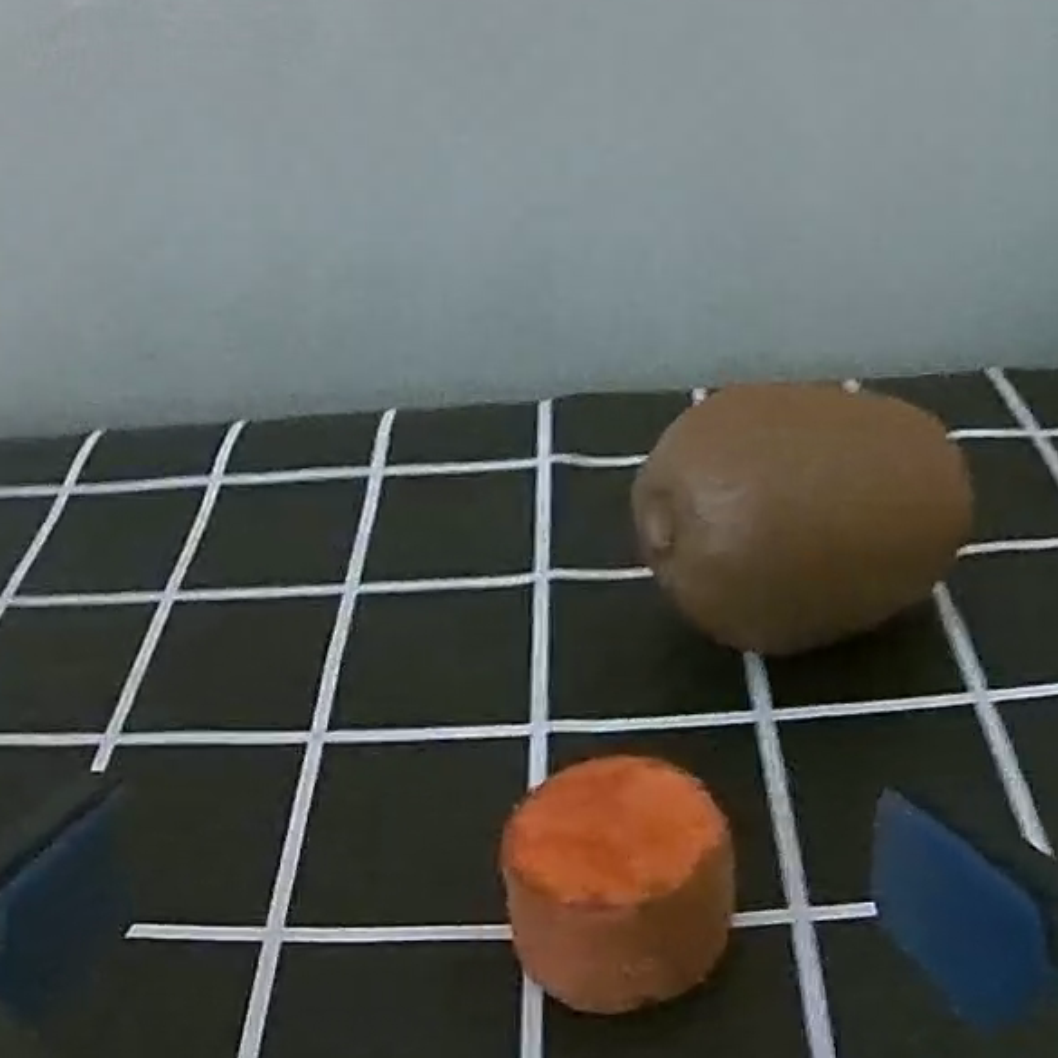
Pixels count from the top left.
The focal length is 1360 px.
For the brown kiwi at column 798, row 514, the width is sixty millimetres.
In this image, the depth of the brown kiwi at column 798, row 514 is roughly two hundred twenty millimetres.
